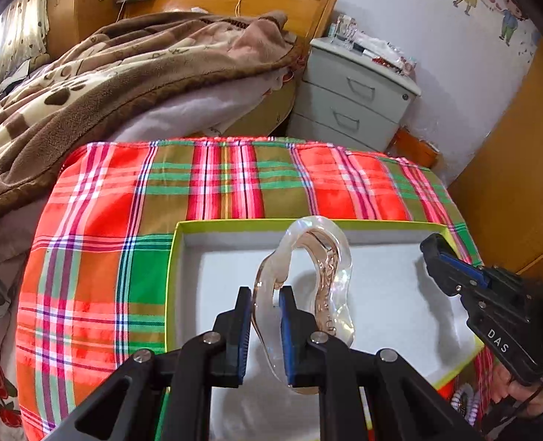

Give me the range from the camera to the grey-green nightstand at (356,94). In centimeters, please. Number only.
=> 66.4
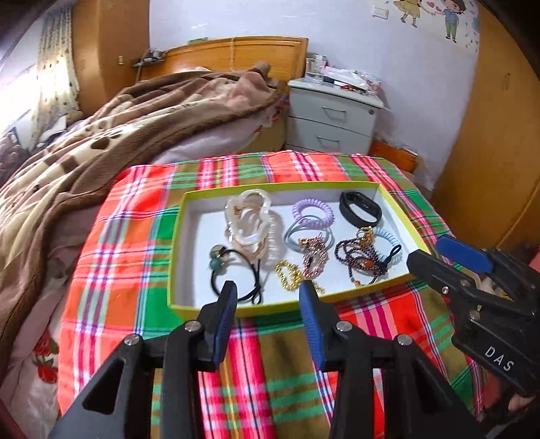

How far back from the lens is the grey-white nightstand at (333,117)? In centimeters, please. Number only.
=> 78.3
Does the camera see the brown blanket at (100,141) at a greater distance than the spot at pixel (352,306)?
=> Yes
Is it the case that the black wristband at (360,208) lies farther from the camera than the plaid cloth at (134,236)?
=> Yes
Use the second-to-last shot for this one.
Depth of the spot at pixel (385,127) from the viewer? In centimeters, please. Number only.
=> 70.7
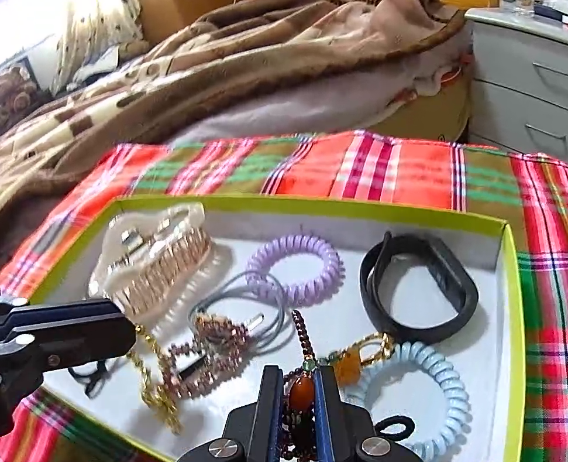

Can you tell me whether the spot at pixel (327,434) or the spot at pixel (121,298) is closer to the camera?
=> spot at pixel (327,434)
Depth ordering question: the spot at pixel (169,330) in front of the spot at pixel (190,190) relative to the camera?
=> Yes
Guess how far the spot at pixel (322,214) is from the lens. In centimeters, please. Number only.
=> 20.8
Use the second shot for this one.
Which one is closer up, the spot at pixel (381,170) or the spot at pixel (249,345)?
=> spot at pixel (249,345)
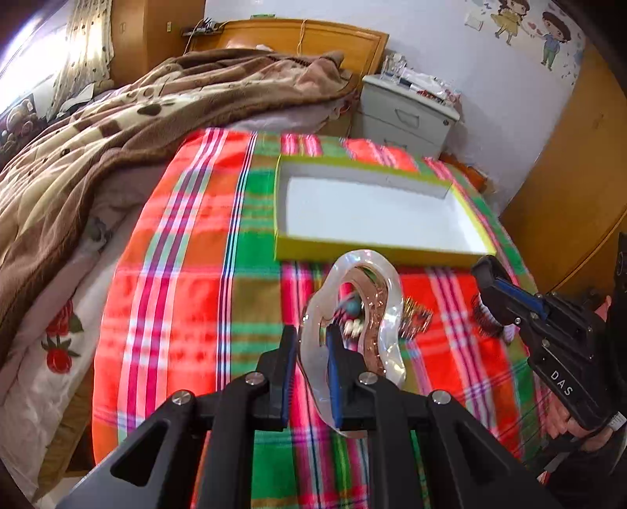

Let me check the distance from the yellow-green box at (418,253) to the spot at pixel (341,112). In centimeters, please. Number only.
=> 84.6
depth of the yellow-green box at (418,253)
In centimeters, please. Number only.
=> 22.9
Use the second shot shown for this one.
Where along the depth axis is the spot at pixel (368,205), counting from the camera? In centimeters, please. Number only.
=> 27.3
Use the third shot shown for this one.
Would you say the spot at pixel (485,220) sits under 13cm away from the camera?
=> No
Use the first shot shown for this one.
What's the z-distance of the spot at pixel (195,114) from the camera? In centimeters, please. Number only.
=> 37.3
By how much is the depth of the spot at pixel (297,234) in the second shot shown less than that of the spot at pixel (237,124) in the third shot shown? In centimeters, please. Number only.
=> 28.0
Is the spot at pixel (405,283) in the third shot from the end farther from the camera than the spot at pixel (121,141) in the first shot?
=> No
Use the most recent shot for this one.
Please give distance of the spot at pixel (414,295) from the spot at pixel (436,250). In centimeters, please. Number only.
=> 5.3
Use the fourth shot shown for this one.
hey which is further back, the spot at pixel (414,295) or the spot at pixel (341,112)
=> spot at pixel (341,112)
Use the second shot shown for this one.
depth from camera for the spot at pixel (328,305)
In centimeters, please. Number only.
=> 9.1
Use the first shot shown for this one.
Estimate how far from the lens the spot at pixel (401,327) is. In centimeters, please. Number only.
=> 16.3
